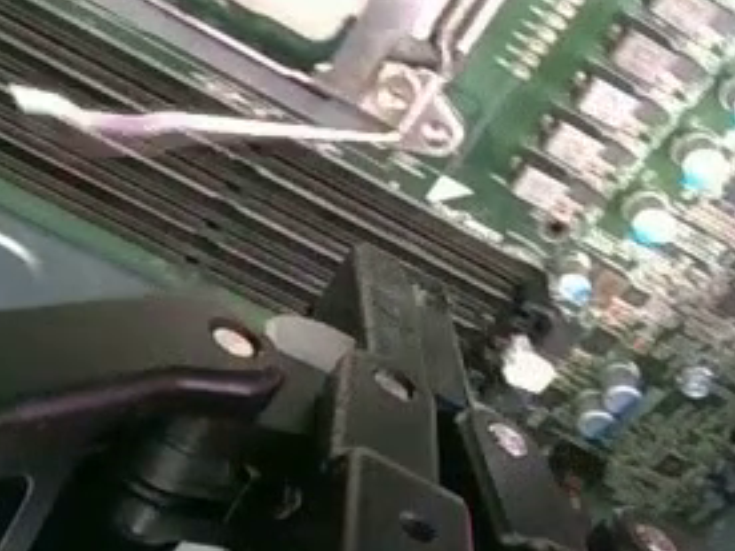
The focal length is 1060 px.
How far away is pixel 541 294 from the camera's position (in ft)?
0.732

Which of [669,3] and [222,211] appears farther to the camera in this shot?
[222,211]

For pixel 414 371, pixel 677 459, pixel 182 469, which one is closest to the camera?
pixel 182 469

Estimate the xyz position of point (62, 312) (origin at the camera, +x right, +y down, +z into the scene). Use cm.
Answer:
(-2.9, 0.4, 9.8)

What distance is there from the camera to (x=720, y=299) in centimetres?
23.2

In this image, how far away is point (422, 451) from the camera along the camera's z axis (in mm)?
109

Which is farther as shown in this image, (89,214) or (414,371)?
(89,214)

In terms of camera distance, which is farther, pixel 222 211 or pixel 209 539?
pixel 222 211

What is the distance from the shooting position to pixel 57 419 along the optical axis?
3.44 inches

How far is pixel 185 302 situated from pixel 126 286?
0.127m

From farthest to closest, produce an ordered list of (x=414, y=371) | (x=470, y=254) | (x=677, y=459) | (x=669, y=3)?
(x=677, y=459), (x=470, y=254), (x=669, y=3), (x=414, y=371)

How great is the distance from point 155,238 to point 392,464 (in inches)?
5.56

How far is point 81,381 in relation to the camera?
90mm

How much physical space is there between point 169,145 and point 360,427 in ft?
0.405

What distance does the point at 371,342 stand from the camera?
130 millimetres

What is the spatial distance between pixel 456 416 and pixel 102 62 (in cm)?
11.6

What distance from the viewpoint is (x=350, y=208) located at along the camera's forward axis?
0.731 ft

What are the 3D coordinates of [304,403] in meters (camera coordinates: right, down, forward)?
(-0.007, 0.014, 0.116)

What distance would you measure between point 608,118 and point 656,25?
0.018m

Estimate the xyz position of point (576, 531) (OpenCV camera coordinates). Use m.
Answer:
(0.022, 0.028, 0.113)

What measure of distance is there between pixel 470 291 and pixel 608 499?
7.5 centimetres

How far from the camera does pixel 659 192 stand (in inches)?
8.55

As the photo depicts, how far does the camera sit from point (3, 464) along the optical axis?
0.084m
